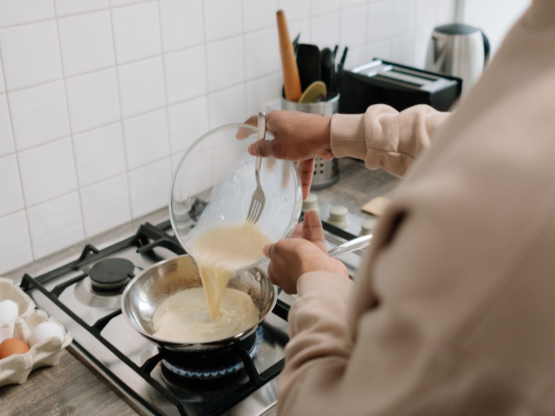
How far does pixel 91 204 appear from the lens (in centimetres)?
132

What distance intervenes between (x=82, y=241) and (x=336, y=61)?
0.85m

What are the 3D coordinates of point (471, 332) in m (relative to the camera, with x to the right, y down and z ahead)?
(0.13, 0.08, 0.42)

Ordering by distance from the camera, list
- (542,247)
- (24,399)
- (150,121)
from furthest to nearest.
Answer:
(150,121)
(24,399)
(542,247)

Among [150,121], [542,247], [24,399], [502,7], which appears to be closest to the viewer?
[542,247]

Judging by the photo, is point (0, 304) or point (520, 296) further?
point (0, 304)

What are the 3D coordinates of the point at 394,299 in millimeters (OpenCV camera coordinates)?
(78, 62, 424)

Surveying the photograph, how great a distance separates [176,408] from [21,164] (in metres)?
0.57

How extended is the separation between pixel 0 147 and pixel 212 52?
0.51m

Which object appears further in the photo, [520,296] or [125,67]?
[125,67]

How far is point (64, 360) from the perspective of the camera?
995 millimetres

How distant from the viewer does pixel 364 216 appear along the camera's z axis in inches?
56.6

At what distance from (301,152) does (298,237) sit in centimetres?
15

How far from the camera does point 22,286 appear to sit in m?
1.15

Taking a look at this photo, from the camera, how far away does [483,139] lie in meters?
0.40

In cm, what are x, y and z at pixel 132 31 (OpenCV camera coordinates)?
(-29, -35, 125)

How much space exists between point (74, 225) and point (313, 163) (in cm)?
55

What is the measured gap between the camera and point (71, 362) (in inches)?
39.0

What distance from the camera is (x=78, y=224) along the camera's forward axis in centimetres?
131

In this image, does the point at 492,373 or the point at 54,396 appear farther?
the point at 54,396

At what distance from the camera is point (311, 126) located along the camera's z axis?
1007 mm

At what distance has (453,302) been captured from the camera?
41 cm

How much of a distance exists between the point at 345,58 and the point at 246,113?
0.31m
